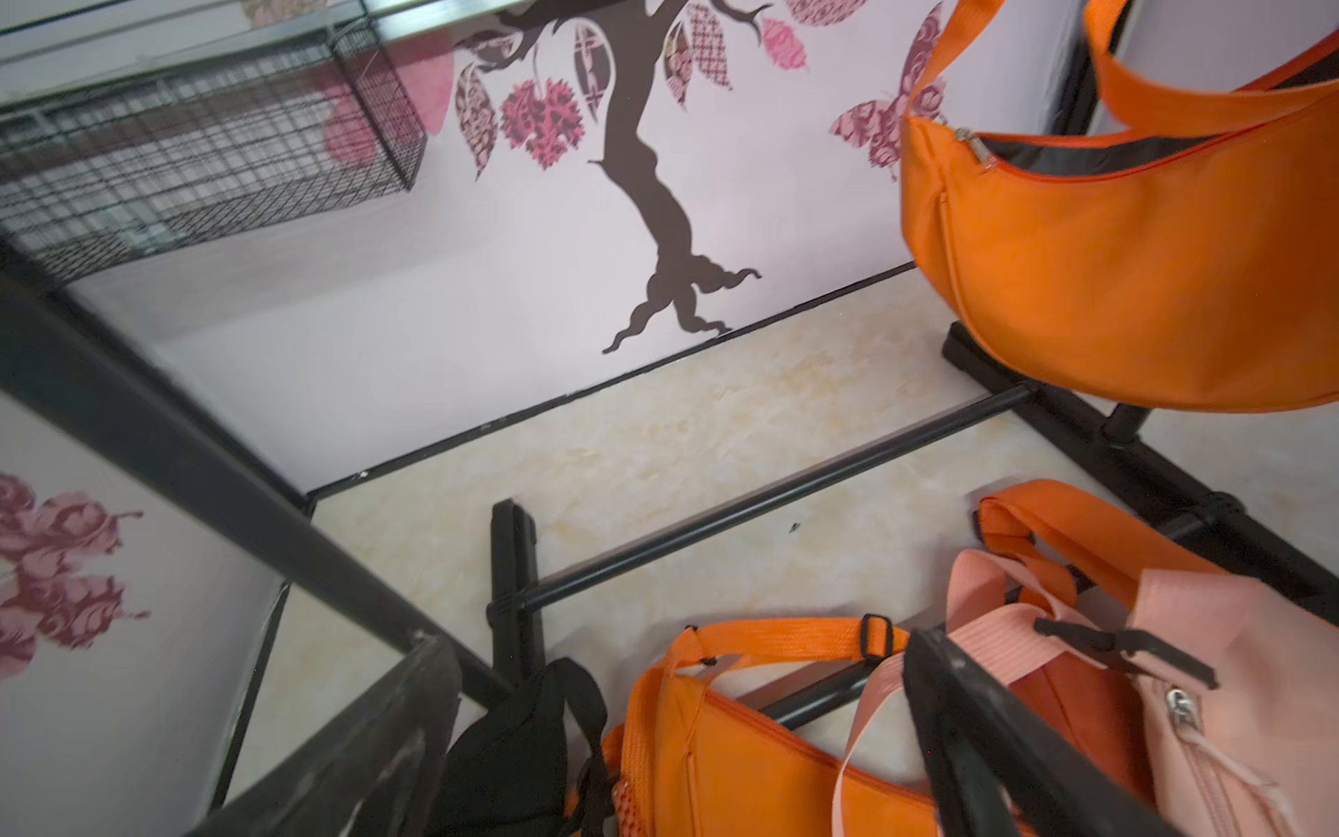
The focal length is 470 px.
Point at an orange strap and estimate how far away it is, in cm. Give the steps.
Position in the image: (1104, 542)
Edges: (1087, 574), (1115, 507)
Span in the image = √((1115 - 1087)² + (574 - 507)²) = 73 px
Real span ≈ 5.2 cm
Depth = focal length × real span / span in the image = 470 × 5.2 / 73 = 33.5 cm
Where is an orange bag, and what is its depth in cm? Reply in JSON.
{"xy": [1132, 259], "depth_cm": 26.8}
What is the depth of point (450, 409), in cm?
63.1
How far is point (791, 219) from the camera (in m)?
0.66
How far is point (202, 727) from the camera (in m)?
0.44
